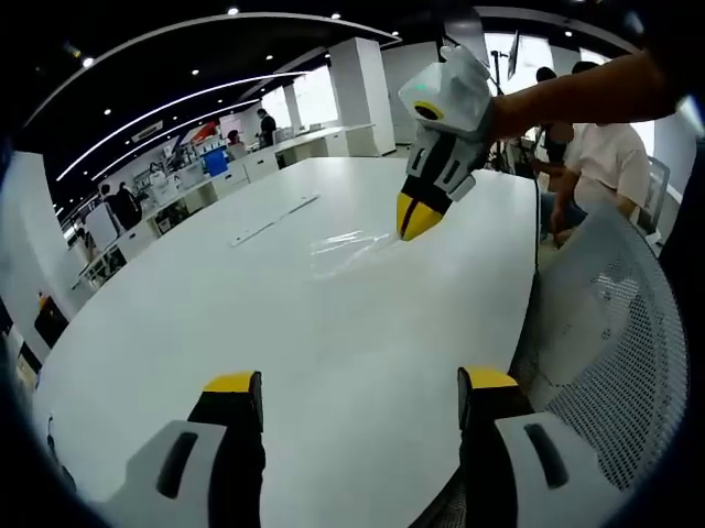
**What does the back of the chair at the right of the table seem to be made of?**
Mesh

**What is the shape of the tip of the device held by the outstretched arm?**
Tapered, like a blunt cone

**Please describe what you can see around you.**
A large white table fills most of the view, with a clear plastic item and a thin, narrow item lying on it. An arm reaches in from the right holding a white and black gripper with a yellow tip. Behind the table is a bright room with long counters, people and strip lights on a dark ceiling.

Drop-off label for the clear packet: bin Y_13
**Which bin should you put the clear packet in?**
Bin Y_13

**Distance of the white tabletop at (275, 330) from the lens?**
~29.1 cm

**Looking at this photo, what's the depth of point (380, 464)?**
~14.6 cm

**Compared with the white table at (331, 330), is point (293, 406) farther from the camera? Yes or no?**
No

